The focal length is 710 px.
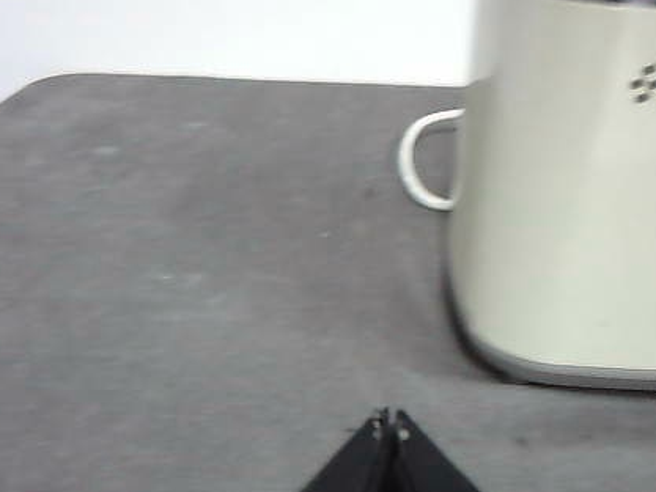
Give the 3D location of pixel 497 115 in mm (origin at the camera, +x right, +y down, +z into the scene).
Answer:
(67, -52, 281)

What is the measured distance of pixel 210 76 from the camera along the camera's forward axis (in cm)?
76.0

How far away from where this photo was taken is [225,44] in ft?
2.447

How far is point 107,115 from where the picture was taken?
2.144ft

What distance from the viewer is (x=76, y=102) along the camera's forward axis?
26.77 inches

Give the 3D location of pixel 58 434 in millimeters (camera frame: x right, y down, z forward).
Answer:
(-111, 79, 304)

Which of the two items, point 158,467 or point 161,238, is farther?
point 161,238

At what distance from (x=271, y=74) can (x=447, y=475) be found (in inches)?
27.34

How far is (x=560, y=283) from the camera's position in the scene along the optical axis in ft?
0.935

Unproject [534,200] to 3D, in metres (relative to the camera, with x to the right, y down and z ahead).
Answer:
(0.081, -0.018, 0.276)

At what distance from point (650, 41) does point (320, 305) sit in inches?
8.39

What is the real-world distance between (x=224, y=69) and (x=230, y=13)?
0.183 ft

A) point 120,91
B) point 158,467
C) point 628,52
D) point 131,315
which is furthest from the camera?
point 120,91

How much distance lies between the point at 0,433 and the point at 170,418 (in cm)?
6.8

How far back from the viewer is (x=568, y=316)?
291 mm

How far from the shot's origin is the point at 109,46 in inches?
29.56

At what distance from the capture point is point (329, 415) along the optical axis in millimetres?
310

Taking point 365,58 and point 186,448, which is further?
point 365,58

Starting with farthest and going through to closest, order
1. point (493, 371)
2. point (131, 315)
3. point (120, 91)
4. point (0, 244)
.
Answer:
1. point (120, 91)
2. point (0, 244)
3. point (131, 315)
4. point (493, 371)

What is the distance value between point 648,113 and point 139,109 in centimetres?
51.2

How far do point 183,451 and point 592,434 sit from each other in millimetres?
172

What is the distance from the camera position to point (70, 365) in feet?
1.128

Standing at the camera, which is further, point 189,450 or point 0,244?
point 0,244
